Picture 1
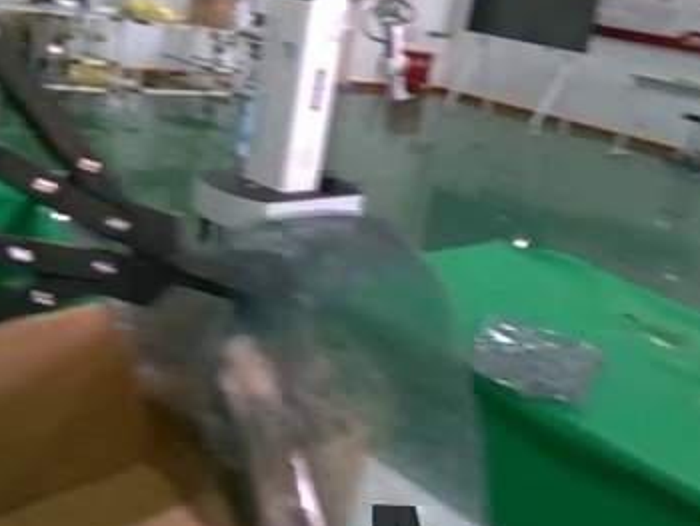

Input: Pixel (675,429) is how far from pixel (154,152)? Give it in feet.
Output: 13.6
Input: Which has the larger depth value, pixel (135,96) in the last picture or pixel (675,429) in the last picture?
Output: pixel (135,96) in the last picture
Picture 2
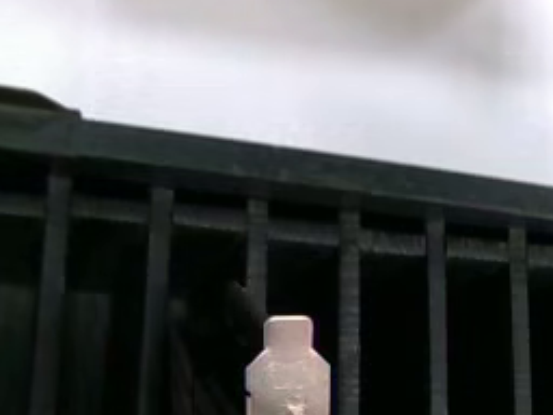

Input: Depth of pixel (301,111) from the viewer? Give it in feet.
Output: 1.7
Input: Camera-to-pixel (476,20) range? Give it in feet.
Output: 1.8
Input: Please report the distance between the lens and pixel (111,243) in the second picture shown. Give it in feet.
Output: 1.2
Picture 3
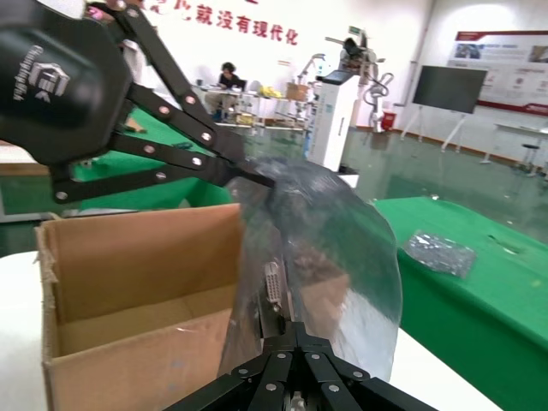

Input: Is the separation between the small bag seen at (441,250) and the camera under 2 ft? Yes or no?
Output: No
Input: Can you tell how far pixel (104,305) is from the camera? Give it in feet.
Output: 1.6
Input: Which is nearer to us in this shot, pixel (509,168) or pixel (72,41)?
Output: pixel (72,41)
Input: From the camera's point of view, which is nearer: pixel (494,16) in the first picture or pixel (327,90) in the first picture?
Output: pixel (327,90) in the first picture
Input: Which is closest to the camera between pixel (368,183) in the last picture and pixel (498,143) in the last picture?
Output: pixel (368,183) in the last picture
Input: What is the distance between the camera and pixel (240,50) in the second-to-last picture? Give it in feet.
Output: 1.7
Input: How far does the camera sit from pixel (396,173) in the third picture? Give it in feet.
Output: 15.6
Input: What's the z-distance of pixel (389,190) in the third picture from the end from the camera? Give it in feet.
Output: 15.7
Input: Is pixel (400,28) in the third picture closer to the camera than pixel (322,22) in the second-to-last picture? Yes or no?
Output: No
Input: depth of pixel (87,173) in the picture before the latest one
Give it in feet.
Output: 1.0
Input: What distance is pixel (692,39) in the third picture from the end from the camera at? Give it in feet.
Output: 22.2
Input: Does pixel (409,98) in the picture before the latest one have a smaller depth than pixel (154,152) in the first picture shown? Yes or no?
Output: Yes
